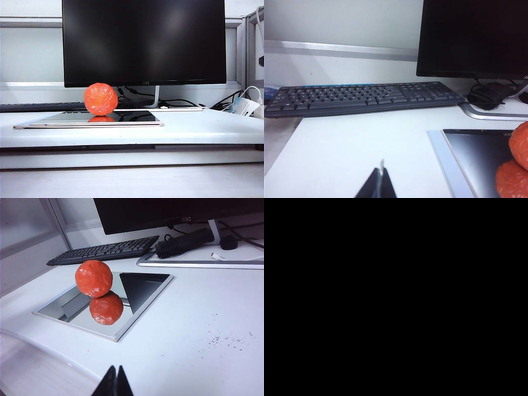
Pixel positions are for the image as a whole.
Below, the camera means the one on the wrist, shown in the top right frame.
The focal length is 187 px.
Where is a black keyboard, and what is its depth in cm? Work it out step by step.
Position in the image: (363, 96)
Edges: (268, 102), (461, 96)
Span in the image = sqrt((461 - 268)**2 + (102 - 96)**2) = 193 px
True span ~ 43.9 cm
Distance from the camera = focal length * true span / span in the image = 187 * 43.9 / 193 = 42.5 cm
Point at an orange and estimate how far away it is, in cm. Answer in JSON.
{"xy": [519, 144], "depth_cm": 26.3}
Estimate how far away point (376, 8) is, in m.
0.538
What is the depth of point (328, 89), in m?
0.466
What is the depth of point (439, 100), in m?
0.457
